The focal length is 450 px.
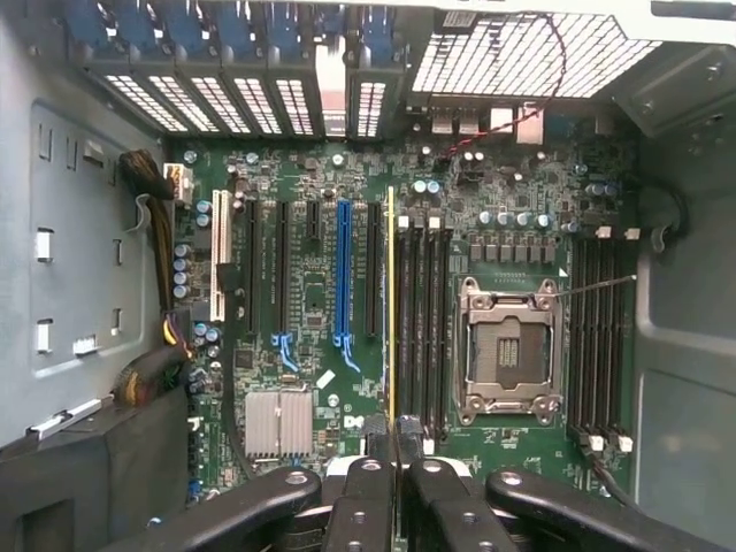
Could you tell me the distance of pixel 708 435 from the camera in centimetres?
25.6

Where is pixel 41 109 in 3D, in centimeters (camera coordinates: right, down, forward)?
(-13.3, -7.1, 18.4)

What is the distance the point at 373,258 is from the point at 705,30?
200mm

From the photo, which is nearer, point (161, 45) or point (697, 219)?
point (161, 45)

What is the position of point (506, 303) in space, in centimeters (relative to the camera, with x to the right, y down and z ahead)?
(9.7, 1.5, 31.4)

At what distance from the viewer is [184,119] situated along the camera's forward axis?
27.0 cm

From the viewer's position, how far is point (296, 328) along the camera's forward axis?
311mm

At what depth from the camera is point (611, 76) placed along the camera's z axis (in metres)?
0.25

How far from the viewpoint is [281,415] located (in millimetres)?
302

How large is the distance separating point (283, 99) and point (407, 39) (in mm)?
72

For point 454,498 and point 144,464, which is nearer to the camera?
point 454,498

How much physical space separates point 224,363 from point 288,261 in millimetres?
79

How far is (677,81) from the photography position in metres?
0.22

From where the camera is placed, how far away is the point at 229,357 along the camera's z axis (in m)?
0.30

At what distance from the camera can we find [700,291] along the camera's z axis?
0.27 metres

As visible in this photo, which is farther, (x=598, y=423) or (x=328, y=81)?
(x=598, y=423)

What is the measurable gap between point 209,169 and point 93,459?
193 millimetres
